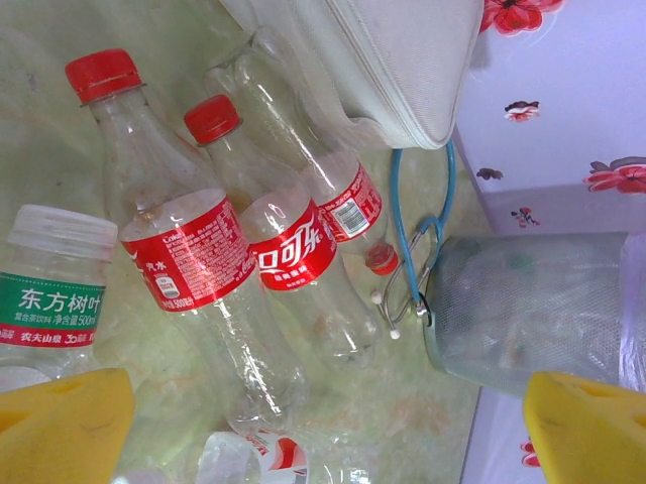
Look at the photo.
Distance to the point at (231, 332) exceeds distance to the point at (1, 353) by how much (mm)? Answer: That's about 78 mm.
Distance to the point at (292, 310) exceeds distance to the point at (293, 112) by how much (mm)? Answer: That's about 45 mm.
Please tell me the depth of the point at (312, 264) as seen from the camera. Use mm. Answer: Around 269 mm.
